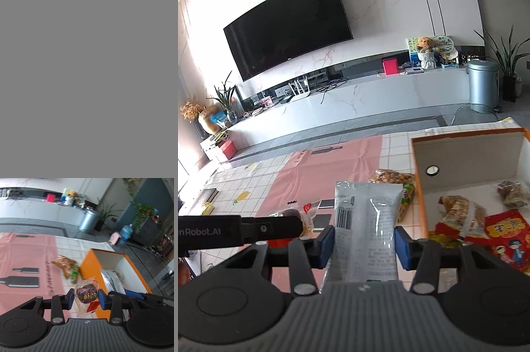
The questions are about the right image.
- Estimate the real-world distance between the silver-grey foil packet at pixel x=366, y=233 and the surface at x=354, y=204.
- 0.9 in.
- Going by depth from the camera, is the surface at x=354, y=204 the nearer one relative to the surface at x=453, y=164?
- Yep.
- What is the direct line distance between the silver packet at pixel x=366, y=216 and the surface at x=293, y=64?
- 79.9 in.
- What distance is the silver-grey foil packet at pixel x=366, y=233 from the camera at?
- 5.3 in.
- Give the depth of the silver packet at pixel x=366, y=216 relative to the camera.
- 5.6 in.
- Along the viewing direction, how far away is the surface at x=432, y=81?
- 57.6 in.
